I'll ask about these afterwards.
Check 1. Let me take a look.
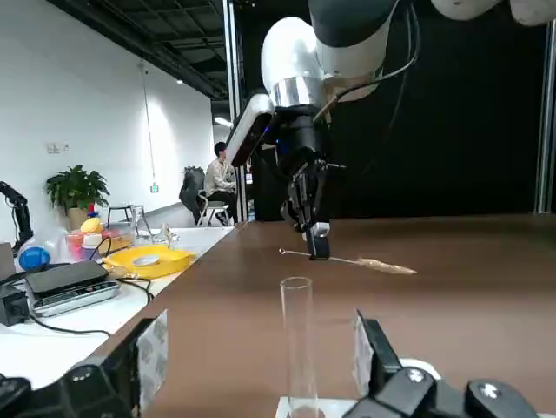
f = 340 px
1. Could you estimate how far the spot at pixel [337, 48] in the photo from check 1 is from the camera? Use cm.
44.3 centimeters
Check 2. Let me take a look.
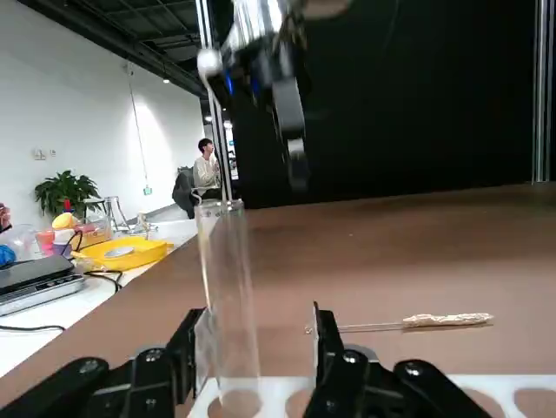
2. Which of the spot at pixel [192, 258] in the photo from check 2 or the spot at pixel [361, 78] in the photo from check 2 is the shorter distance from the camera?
the spot at pixel [192, 258] in the photo from check 2
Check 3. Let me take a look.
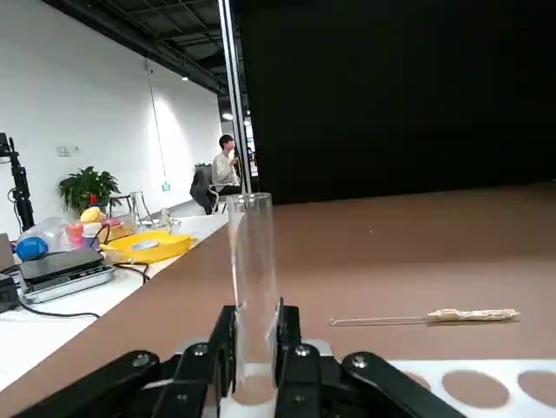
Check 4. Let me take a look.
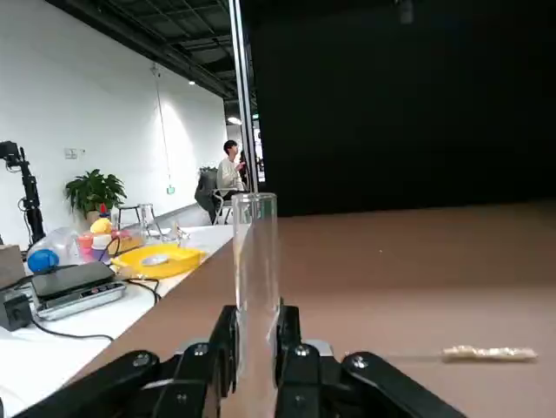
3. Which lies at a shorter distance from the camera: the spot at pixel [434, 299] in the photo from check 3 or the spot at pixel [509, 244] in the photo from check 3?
the spot at pixel [434, 299] in the photo from check 3
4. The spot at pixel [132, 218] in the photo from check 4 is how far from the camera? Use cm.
106.5 centimeters
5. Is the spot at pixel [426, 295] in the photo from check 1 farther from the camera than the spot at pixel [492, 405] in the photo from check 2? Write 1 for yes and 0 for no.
1
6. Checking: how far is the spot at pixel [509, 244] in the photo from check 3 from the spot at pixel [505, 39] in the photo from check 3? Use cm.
90.0 centimeters
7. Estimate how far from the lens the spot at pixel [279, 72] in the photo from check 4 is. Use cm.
127.5 centimeters
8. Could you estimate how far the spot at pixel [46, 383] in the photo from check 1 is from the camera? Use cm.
40.3 centimeters
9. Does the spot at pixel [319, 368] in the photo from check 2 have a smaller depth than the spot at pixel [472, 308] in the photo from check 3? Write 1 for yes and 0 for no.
1
